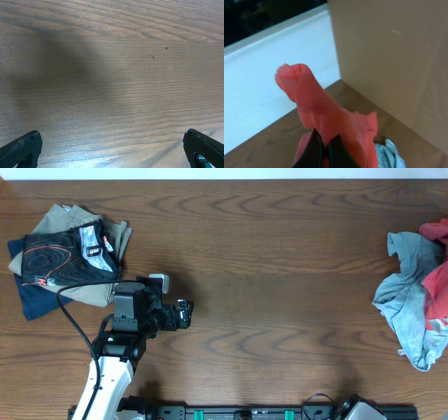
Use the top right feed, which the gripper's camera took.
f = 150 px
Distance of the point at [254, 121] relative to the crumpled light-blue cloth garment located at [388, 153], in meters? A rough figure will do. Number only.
0.53
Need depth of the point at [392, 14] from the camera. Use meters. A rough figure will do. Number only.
0.39
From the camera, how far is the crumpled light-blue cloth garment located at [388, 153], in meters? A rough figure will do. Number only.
0.52
